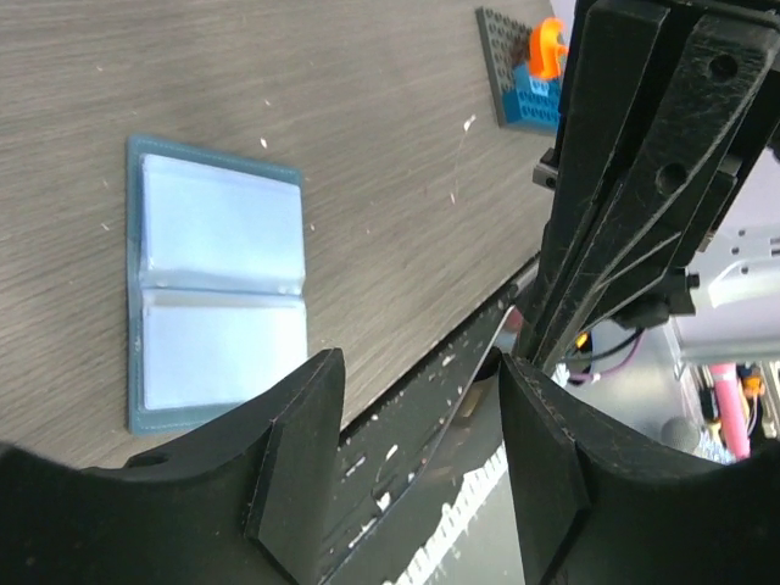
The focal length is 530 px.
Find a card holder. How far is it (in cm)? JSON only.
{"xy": [216, 293], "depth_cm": 29.4}
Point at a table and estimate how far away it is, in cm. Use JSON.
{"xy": [59, 73], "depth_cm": 26.0}
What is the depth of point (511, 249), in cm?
53.4
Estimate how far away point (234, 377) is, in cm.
29.4
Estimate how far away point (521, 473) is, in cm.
11.1
